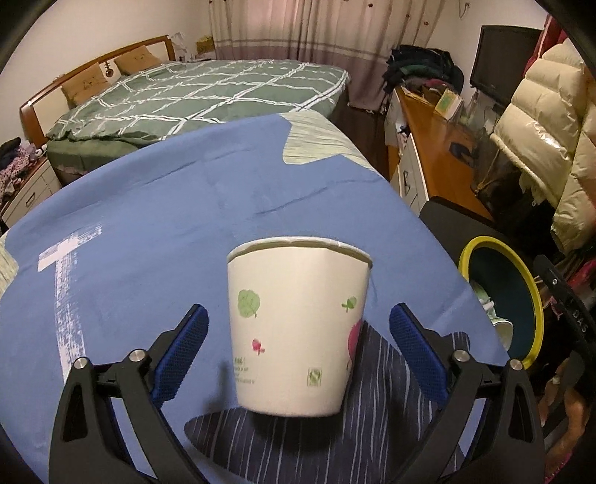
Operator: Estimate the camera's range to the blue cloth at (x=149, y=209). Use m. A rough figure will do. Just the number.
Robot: 0.20
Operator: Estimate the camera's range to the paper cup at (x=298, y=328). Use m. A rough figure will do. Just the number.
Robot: 0.10
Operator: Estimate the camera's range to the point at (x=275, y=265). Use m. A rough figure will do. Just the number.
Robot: 0.11
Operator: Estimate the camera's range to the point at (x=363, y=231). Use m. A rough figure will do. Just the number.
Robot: 0.21
